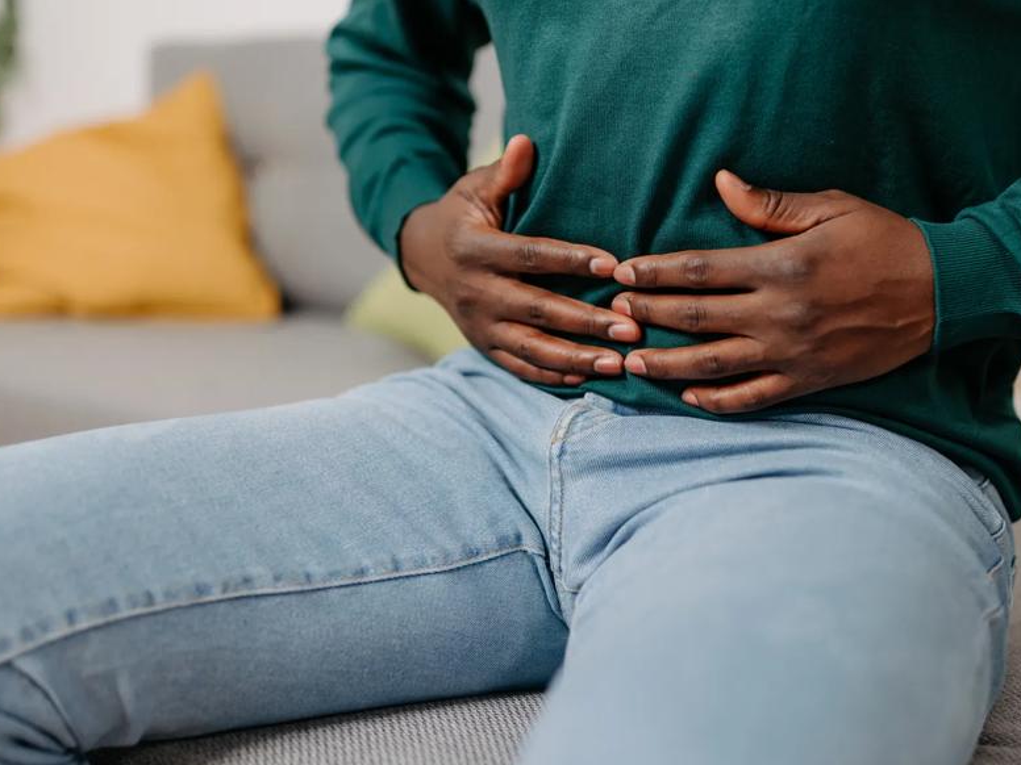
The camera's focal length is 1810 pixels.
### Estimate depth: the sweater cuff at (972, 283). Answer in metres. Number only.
1.26

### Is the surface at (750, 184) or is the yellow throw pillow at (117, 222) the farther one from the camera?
yellow throw pillow at (117, 222)

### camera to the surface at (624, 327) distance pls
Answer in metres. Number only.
1.31

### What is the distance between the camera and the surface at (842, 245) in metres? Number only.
1.25

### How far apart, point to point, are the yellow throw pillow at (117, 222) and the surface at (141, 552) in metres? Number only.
1.44

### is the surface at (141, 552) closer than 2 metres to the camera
yep

